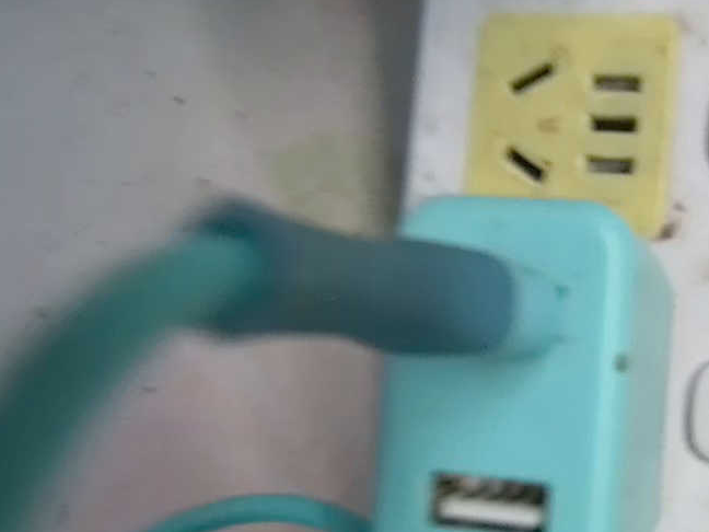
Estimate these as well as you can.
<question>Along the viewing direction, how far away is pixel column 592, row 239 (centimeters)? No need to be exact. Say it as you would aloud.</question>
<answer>seven centimetres</answer>
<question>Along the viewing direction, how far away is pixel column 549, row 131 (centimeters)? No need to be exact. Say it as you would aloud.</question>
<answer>eleven centimetres</answer>
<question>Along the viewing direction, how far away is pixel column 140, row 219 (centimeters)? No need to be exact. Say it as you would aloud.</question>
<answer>eighteen centimetres</answer>
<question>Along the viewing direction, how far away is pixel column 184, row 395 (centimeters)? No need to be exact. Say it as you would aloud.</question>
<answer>seventeen centimetres</answer>
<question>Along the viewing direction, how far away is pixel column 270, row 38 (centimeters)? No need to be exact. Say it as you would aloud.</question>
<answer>seventeen centimetres</answer>
